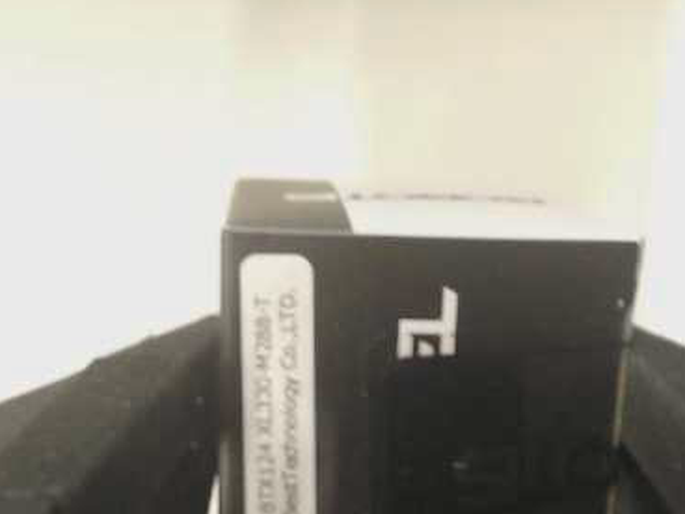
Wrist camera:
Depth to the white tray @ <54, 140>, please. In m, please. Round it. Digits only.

0.24

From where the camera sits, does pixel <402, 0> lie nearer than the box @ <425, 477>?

No.

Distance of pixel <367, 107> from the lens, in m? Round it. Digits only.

0.25

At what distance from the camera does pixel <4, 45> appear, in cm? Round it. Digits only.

24

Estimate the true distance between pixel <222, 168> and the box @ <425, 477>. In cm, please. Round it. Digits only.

12

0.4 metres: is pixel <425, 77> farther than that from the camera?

No.

